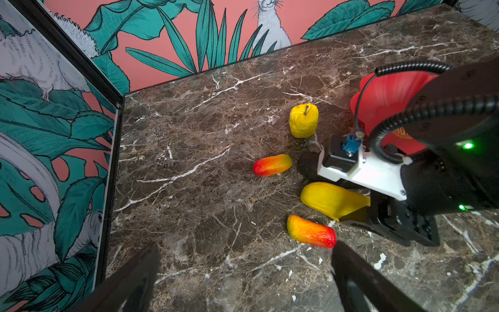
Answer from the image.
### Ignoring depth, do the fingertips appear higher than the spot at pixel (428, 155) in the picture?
no

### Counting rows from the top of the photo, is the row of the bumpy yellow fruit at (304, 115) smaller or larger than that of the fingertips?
smaller

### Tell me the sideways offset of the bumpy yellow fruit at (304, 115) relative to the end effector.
right: 12.7 cm

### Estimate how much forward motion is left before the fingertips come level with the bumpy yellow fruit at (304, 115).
29.3 cm

